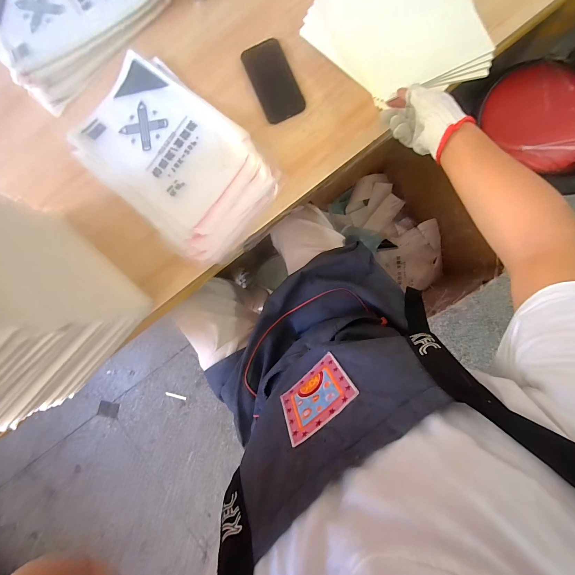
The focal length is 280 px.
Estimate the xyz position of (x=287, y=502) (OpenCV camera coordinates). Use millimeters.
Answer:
(1, 169, 219)

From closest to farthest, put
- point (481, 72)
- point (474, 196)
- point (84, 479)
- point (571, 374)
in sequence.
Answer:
point (571, 374)
point (474, 196)
point (481, 72)
point (84, 479)

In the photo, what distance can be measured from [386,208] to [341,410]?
1.06 m

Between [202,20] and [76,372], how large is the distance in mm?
660

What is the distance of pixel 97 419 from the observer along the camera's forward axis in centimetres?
135.9

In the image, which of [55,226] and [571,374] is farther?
[55,226]

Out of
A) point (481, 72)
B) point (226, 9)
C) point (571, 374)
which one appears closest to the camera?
point (571, 374)

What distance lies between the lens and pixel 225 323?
586 mm

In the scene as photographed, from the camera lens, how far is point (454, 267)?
1071mm

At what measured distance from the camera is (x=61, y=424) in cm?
134.1

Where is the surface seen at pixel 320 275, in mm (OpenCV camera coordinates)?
(67, -24, 544)

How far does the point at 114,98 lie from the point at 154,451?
1388mm

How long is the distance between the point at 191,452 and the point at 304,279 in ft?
3.95

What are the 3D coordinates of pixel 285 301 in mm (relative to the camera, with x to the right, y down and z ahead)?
(-2, 28, 545)

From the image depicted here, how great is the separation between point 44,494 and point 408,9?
82.54 inches

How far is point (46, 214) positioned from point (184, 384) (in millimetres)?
1042

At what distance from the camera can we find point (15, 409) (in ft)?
1.19

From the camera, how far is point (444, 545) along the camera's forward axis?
0.14 metres

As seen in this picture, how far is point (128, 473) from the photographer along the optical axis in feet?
4.32

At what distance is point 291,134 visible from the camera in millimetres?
500

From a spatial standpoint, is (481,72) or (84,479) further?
(84,479)

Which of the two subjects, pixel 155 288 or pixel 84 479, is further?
pixel 84 479

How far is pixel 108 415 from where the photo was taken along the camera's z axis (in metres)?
1.37
